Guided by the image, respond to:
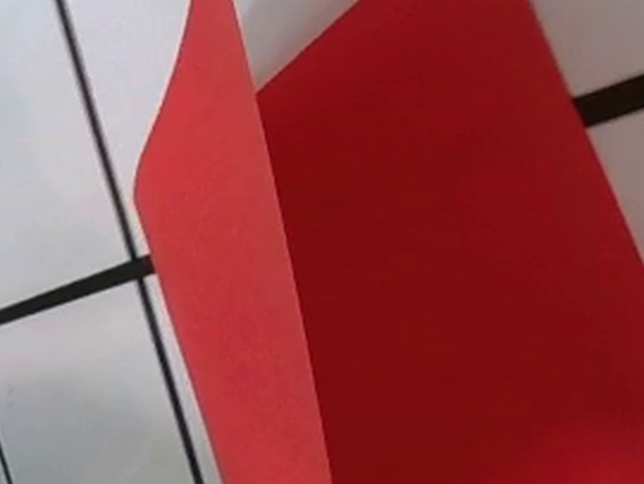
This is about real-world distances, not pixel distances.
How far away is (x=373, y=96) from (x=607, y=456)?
0.185 ft

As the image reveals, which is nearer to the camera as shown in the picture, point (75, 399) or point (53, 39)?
point (53, 39)

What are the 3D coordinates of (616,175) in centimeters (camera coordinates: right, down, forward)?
(3.4, -0.8, 10.9)

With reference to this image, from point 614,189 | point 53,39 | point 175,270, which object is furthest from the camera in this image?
point 53,39

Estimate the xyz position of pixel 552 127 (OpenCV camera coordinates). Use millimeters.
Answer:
(27, -13, 113)

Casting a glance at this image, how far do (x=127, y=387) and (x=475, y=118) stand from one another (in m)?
0.113

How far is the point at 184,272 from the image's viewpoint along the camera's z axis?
6.61 inches

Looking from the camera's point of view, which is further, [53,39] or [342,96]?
[53,39]

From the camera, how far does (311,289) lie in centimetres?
14.2

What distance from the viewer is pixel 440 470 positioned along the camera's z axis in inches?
5.09

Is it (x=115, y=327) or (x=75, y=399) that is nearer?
(x=115, y=327)

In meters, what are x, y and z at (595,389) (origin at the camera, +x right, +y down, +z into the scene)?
(0.033, 0.018, 0.113)

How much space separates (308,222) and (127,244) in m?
0.062

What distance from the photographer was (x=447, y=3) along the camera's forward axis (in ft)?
0.395

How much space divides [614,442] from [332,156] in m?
0.056

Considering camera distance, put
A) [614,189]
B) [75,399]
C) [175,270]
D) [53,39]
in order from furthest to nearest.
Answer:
[75,399], [53,39], [175,270], [614,189]

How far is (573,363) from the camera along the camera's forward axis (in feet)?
0.376

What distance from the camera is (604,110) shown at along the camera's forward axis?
0.109 metres

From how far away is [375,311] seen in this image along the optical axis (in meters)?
0.134

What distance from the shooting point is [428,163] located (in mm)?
126

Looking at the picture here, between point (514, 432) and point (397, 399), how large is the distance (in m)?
0.019

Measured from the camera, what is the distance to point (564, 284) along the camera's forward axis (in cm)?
11.4
